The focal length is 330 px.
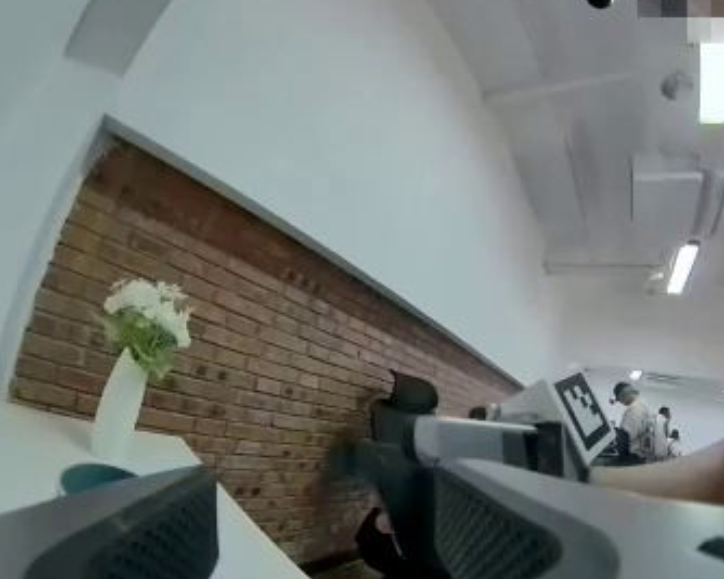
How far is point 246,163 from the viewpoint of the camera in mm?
840

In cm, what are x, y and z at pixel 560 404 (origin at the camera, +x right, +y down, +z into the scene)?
(13.1, 7.3, 19.2)

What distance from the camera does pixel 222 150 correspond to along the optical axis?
0.78 m

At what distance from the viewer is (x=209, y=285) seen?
0.91 metres

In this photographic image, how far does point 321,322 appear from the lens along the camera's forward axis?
1.24 metres

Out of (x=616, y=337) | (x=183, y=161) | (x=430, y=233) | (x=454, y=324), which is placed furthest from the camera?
(x=616, y=337)

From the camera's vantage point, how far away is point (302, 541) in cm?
119.7

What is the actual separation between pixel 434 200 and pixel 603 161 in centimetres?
193.4

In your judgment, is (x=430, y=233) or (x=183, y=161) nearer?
(x=183, y=161)

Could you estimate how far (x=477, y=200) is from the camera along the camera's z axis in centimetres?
197.5

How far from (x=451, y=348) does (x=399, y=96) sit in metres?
1.49

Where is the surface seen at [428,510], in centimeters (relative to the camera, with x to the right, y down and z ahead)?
(3.4, 10.8, 14.0)

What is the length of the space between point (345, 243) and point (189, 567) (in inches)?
43.54

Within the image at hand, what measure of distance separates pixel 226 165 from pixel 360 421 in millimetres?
1185

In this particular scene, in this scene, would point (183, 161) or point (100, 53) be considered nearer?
point (100, 53)

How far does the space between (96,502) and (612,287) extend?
17.109ft

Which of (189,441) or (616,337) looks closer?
(189,441)

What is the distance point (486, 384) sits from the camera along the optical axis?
261.3cm

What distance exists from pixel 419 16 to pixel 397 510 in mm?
2073

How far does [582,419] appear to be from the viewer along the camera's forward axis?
0.19 metres

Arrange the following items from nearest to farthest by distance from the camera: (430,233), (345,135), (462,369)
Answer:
(345,135), (430,233), (462,369)

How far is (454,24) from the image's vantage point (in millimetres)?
1634

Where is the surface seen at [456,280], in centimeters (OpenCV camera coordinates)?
(51.7, -5.0, 177.9)
